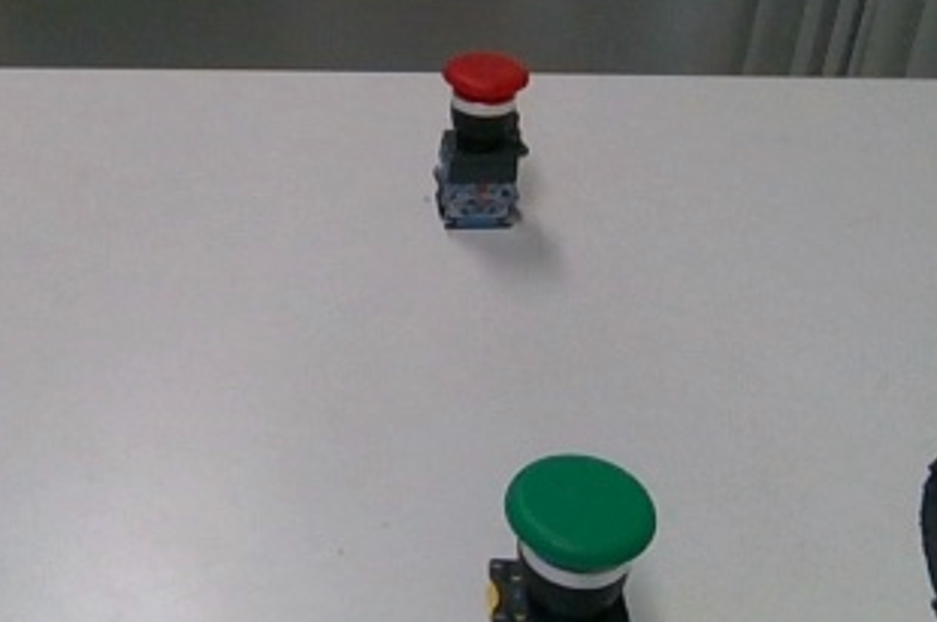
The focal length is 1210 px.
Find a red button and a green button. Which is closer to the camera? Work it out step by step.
Red button: pixel (488, 76), depth ≈ 53.1 cm
Green button: pixel (581, 511), depth ≈ 29.4 cm
Depths: 29.4 < 53.1
Answer: green button
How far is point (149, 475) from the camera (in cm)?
42.0
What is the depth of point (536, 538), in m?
0.292
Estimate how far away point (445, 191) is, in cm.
55.4
